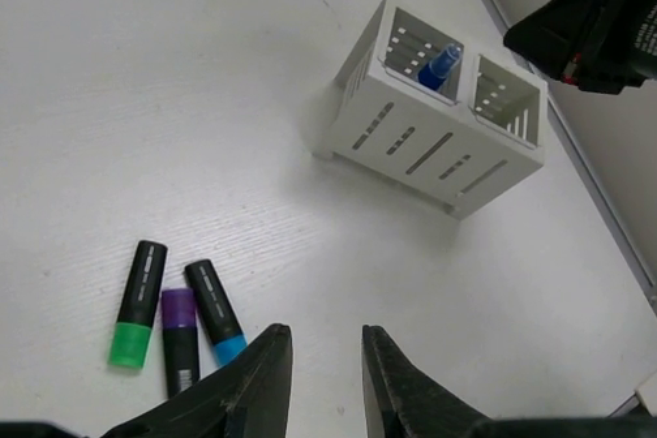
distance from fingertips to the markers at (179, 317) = 286 millimetres
